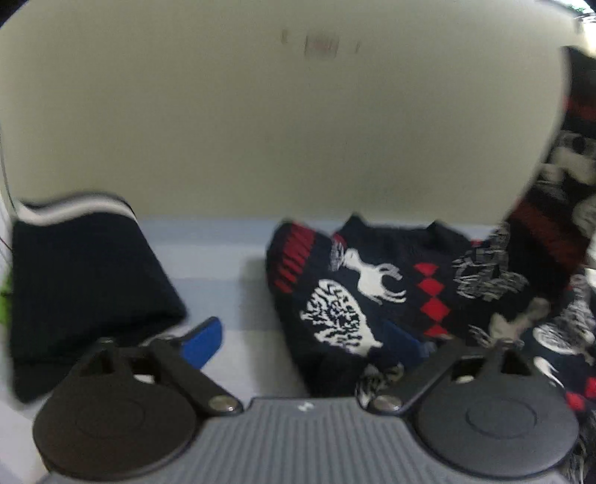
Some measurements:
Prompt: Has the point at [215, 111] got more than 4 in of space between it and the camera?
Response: Yes.

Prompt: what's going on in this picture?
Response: a gripper with two dark rounded fingers is in front of a folded black cloth with a white stripe and a bunched-up dark patterned fabric, with a plain pale surface behind them.

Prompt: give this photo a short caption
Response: gripper facing dark fabrics

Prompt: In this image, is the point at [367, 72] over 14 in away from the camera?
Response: No.

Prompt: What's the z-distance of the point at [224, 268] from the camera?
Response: About 11.2 in.

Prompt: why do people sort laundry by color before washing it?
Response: so dye from darker clothes doesn't run onto lighter ones.

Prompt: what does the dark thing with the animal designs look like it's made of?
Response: knitted or woven fabric

